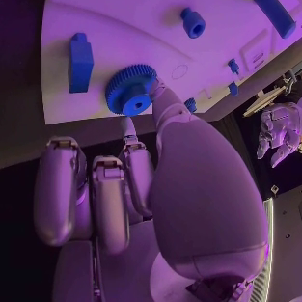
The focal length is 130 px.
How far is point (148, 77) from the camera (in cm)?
12.0
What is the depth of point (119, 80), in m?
0.108
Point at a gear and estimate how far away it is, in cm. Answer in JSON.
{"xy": [131, 91], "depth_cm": 11.8}
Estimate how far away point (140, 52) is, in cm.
10.2
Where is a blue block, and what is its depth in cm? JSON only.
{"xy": [80, 62], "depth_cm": 5.7}
